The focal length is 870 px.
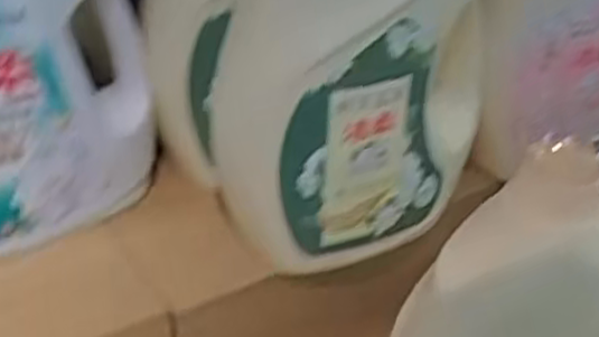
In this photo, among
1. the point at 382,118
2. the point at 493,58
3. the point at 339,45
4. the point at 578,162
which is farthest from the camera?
the point at 493,58

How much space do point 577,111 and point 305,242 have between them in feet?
0.988

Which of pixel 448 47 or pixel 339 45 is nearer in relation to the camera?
pixel 339 45

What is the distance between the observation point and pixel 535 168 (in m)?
0.538

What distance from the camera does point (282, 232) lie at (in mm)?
716

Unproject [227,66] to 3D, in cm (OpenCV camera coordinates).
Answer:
(-5.9, -8.4, 73.6)

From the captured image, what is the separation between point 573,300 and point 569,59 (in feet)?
0.997

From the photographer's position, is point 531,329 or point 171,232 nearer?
point 531,329

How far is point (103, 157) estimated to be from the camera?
744 millimetres

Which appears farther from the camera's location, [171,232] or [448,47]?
[171,232]

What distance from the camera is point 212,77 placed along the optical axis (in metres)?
0.739

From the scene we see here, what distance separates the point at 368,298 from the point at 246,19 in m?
0.274

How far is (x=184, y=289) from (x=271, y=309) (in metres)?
0.083

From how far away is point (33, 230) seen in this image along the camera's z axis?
0.706 m

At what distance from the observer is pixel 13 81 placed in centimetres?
63.4

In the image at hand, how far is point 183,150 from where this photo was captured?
796 mm

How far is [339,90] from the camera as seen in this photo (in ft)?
2.026

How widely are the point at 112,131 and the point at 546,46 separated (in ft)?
1.245

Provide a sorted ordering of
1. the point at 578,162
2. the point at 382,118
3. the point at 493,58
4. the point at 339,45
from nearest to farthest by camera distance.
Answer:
the point at 578,162
the point at 339,45
the point at 382,118
the point at 493,58

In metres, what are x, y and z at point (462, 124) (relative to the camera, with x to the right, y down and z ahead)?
(0.137, -0.037, 0.729)

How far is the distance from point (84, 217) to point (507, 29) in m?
0.379

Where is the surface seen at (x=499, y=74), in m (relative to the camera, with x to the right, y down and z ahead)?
(0.170, -0.079, 0.735)

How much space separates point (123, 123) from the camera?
784 mm
